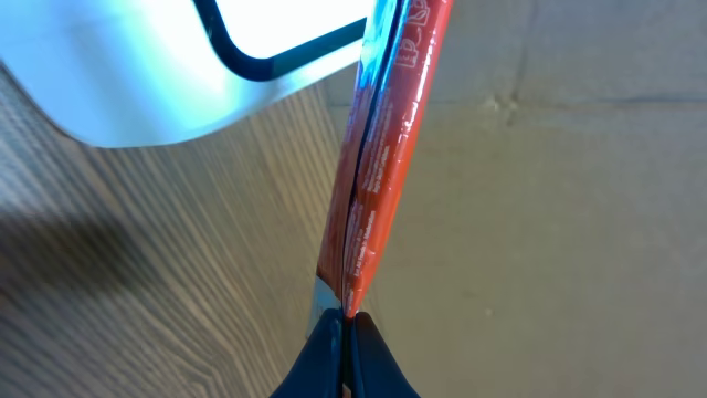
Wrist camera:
tcp to the slim red packet at (x=405, y=25) along the approach axis, how far
Use inches.
Answer: 0.4 inches
lateral delta fingertips to the slim red packet at (x=405, y=25)
Use inches.
Answer: 0.5 inches right
Which vertical adjustment, up or down in the camera picture, aims the jaws straight at the slim red packet at (x=405, y=25)?
Answer: Up
